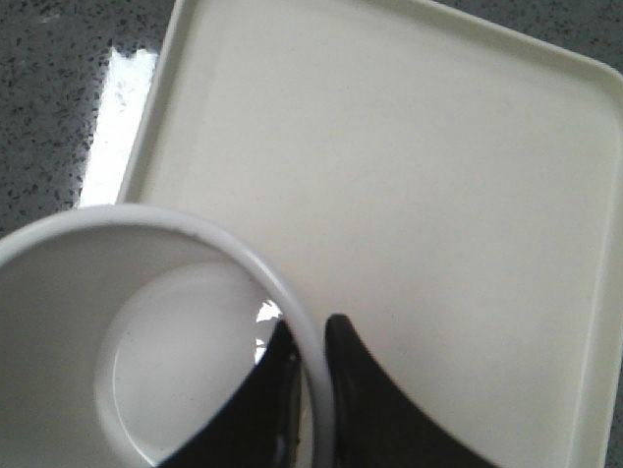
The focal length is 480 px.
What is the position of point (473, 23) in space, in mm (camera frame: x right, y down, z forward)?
(73, -95, 219)

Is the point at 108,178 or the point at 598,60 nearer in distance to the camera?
the point at 108,178

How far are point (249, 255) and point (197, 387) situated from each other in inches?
2.81

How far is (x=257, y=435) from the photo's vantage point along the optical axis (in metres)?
0.070

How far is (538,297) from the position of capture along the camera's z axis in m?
0.225

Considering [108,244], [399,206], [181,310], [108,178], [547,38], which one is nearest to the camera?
[108,244]

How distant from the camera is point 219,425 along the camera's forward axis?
7.3cm

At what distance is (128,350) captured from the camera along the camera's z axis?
0.503ft

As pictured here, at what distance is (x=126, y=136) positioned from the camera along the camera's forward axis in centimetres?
19.6

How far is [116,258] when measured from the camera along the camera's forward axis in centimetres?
12.9

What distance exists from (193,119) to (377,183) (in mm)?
84

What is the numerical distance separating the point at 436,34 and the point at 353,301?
12.8cm

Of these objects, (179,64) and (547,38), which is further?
(547,38)

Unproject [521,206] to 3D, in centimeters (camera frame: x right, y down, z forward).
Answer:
(9.8, -1.3, 22.7)

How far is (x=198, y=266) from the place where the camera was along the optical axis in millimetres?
154

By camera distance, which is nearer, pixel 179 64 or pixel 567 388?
pixel 179 64

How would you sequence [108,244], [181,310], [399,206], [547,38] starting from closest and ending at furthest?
[108,244]
[181,310]
[399,206]
[547,38]

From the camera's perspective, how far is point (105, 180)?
19.4cm

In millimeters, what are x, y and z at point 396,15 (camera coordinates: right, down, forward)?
(38, -99, 219)

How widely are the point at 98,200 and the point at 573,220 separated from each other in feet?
0.695

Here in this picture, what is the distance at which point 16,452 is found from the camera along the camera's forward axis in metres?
0.117

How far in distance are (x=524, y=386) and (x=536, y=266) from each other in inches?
2.14

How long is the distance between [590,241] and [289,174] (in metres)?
0.146
